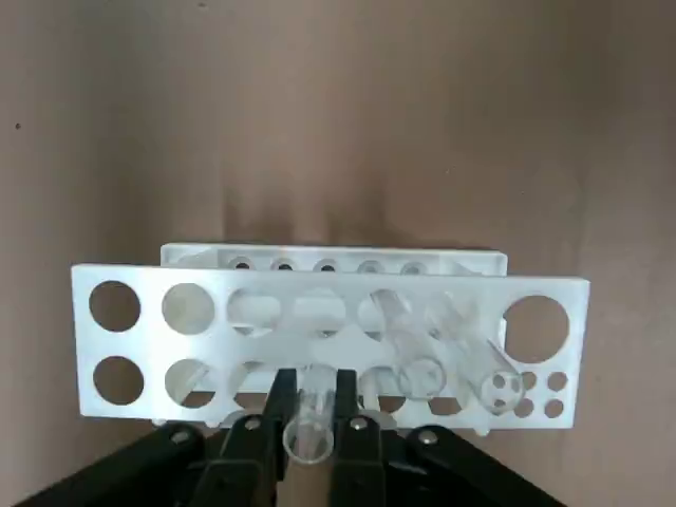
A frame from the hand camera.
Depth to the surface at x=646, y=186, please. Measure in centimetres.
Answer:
Depth: 26.2 centimetres.
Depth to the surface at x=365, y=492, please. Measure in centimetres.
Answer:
Depth: 7.6 centimetres.
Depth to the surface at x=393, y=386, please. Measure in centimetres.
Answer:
Depth: 20.6 centimetres.
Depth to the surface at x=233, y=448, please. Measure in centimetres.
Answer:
Depth: 9.8 centimetres.
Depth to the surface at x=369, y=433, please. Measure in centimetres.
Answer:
Depth: 10.4 centimetres.
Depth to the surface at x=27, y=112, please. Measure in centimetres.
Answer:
Depth: 25.7 centimetres.
